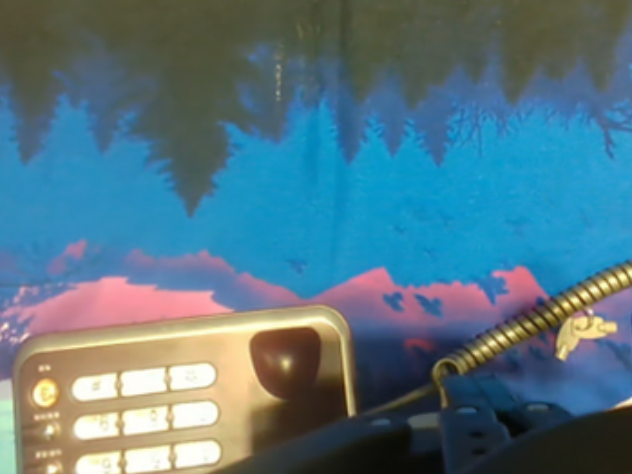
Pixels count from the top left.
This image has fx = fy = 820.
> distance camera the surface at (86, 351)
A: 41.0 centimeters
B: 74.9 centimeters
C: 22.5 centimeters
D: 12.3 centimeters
A
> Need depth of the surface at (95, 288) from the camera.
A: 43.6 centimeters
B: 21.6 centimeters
A
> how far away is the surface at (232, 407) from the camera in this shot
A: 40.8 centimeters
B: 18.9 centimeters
A
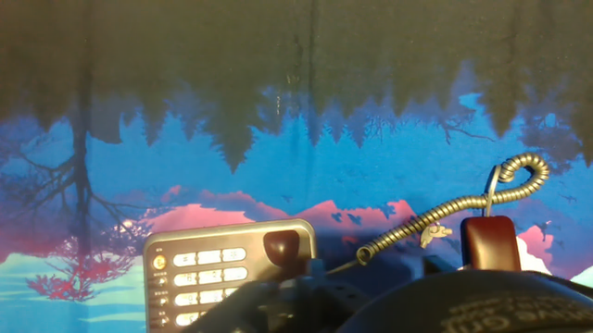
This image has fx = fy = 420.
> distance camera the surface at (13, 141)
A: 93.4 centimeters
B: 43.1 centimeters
B
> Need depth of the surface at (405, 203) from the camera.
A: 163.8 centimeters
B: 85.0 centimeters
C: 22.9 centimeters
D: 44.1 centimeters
D
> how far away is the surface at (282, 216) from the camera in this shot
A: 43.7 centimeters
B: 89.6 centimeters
A
